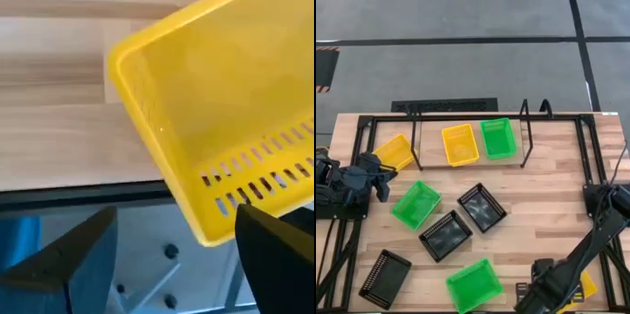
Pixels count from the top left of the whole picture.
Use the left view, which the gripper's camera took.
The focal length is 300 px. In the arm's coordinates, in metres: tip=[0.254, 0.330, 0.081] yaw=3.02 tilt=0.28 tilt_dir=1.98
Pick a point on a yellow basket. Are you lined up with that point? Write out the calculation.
Yellow basket: at (276, 119)
Spot straight below the gripper: (146, 112)
Error right in the image ≈ 0.089 m
Error up in the image ≈ -0.011 m
Image right, in the arm's axes = (cos(yaw), sin(yaw)) = (cos(3.02), sin(3.02)) = (-0.993, 0.121)
Image up, in the arm's axes = (-sin(yaw), cos(yaw)) = (-0.121, -0.993)
Move = error right * image right + error up * image up = 0.089 * (-0.993, 0.121) + (-0.011) * (-0.121, -0.993) = (-0.087, 0.022) m
Goal = tip + move = (0.254, 0.330) + (-0.087, 0.022) = (0.167, 0.352) m
Distance to move = sqrt((-0.087)^2 + 0.022^2) = 0.090 m
Lined up (within 0.02 m)? 0.090 >= 0.02, so no
